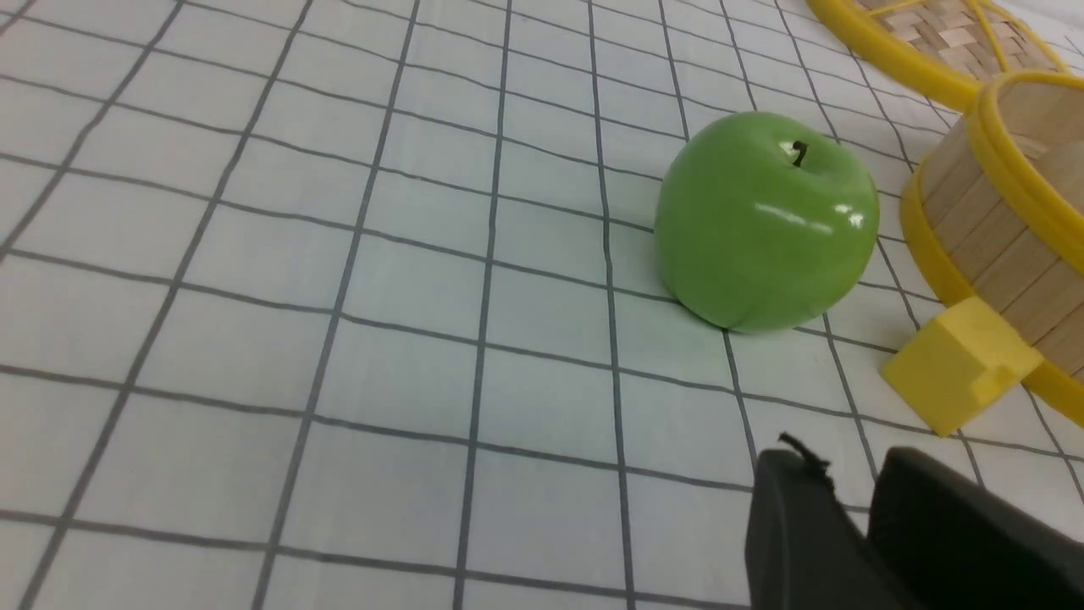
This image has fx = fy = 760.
Input: For the apple, is its width over 4.3 cm? (Y/N)
Output: Y.
Input: Which is farther away in this picture, the basket @ (992, 208) or the apple? Reply in plain English.
Output: The basket is more distant.
